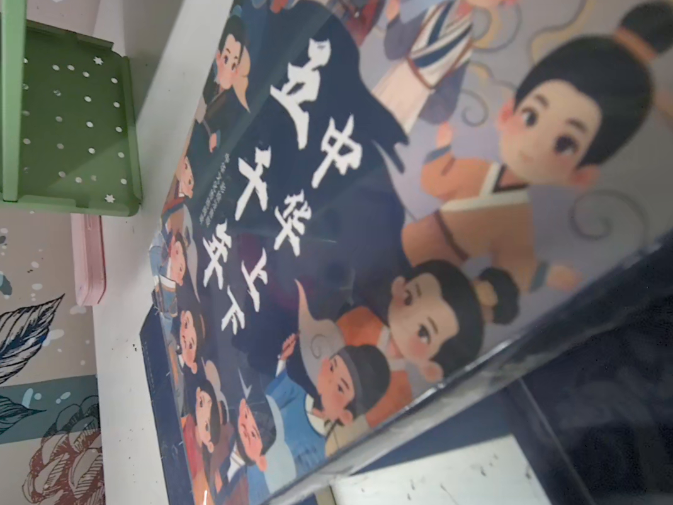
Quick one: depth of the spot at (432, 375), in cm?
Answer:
Approximately 9.9cm.
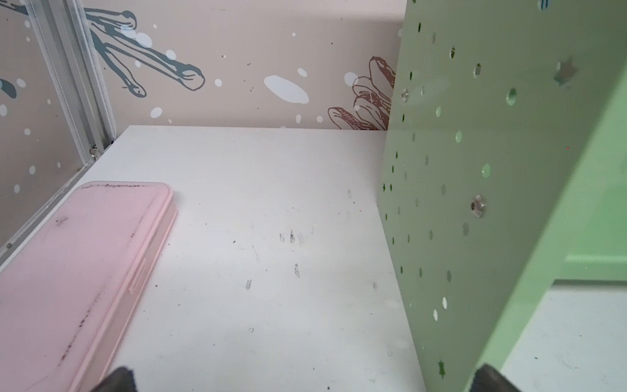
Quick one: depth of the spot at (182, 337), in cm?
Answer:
Approximately 22.7cm.
